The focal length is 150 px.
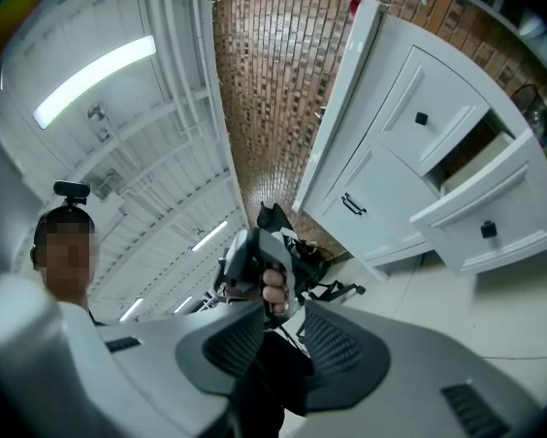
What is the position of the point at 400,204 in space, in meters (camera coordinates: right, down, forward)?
(0.443, -0.055, 0.415)

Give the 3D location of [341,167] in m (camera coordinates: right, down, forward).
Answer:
(0.258, -0.201, 0.514)

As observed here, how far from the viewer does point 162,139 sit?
140.9 centimetres

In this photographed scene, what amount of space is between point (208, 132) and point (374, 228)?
2190 millimetres

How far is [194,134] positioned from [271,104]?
1220mm

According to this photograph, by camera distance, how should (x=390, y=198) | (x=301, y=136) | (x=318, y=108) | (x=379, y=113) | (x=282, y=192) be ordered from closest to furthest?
1. (x=379, y=113)
2. (x=390, y=198)
3. (x=318, y=108)
4. (x=301, y=136)
5. (x=282, y=192)

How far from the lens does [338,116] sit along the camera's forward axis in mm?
372

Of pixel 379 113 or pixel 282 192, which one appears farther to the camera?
pixel 282 192

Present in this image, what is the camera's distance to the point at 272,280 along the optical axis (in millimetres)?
158

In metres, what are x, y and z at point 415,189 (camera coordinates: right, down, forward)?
(0.440, -0.099, 0.341)

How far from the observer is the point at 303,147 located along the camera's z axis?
110.3cm

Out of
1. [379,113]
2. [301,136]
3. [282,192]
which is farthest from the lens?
[282,192]

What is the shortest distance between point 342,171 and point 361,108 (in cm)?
23.9

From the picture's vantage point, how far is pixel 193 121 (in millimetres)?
1492

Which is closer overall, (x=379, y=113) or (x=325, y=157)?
(x=379, y=113)

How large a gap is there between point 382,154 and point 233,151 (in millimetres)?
1986

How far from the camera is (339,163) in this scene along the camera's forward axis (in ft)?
1.671

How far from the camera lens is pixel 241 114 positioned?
4.301 ft

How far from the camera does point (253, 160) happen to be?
175.6cm

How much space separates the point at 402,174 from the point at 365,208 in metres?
0.221

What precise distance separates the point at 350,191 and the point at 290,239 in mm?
607

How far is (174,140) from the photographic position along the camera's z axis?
4.976 feet

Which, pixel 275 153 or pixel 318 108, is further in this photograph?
pixel 275 153
